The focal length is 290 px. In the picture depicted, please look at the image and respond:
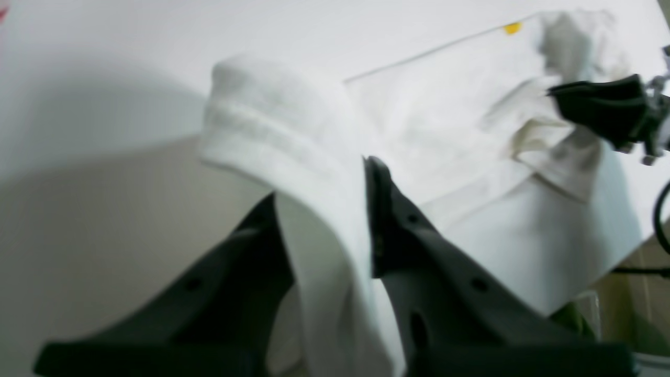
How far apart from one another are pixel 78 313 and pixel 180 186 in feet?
0.315

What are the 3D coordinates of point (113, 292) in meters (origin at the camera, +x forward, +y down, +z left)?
(0.178, 0.064, 0.144)

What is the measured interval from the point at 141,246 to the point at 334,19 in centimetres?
24.1

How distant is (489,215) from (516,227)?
41 mm

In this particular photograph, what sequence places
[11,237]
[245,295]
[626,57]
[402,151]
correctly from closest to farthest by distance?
1. [245,295]
2. [11,237]
3. [402,151]
4. [626,57]

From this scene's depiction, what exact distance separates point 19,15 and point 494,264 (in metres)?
0.434

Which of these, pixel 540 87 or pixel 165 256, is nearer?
pixel 165 256

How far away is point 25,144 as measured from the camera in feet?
0.575

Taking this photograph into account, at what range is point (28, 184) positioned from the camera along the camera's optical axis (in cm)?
17.3

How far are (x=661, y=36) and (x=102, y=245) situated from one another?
2.555 ft

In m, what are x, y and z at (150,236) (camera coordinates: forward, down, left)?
(0.189, 0.030, 0.127)

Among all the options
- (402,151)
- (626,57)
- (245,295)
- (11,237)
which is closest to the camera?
(245,295)

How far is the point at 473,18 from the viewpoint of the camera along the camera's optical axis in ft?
1.021

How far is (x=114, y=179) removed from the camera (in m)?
0.188

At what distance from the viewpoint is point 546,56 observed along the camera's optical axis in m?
0.342

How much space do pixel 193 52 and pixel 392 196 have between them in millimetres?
206

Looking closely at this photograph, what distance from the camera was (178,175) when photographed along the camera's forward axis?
0.656 feet

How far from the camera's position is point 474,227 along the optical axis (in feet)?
0.947

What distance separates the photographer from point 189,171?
20.3 cm

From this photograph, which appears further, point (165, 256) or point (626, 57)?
point (626, 57)

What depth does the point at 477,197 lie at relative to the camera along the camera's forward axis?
290mm

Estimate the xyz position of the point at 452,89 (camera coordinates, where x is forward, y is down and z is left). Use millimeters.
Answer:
(289, -104, -114)

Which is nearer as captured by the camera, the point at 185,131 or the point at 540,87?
the point at 185,131
